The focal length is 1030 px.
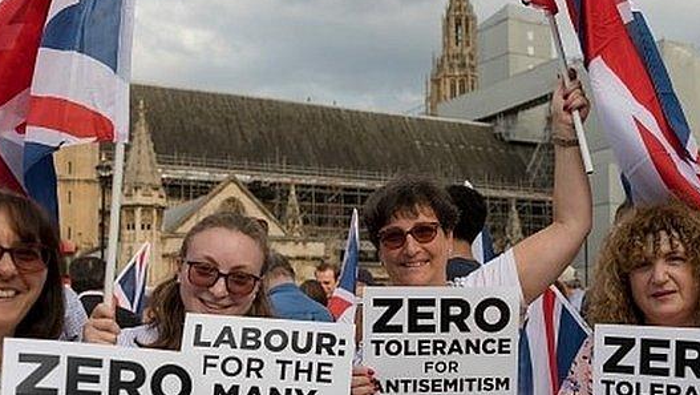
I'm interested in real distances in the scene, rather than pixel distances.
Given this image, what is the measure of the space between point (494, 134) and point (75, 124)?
59028mm

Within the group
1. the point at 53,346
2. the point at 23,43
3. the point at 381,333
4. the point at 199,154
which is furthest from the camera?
the point at 199,154

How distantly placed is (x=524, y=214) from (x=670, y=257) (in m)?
55.3

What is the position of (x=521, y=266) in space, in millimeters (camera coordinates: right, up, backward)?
(534, -215, -3186)

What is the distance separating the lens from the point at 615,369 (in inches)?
108

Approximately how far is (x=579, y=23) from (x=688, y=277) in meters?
1.23

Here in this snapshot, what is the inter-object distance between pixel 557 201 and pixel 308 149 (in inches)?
1993

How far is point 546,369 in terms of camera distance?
17.1ft

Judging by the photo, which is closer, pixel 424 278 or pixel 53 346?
pixel 53 346

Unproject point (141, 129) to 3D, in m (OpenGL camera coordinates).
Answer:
(-9.40, 3.04, -47.67)

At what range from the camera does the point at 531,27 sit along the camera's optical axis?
6432cm

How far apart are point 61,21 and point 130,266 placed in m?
6.98

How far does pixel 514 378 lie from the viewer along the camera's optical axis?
2970mm

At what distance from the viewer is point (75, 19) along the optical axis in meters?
3.26

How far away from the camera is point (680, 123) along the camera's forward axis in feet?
11.7

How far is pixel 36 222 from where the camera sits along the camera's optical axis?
2.43m

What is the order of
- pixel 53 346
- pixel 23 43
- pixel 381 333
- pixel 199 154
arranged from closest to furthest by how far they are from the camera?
pixel 53 346, pixel 381 333, pixel 23 43, pixel 199 154

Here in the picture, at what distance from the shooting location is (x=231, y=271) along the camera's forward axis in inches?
112

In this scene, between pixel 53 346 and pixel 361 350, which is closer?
pixel 53 346

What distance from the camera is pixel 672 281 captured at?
2804 mm

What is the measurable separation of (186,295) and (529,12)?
63708mm

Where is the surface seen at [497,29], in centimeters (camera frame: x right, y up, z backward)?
(922, 1044, -6446)
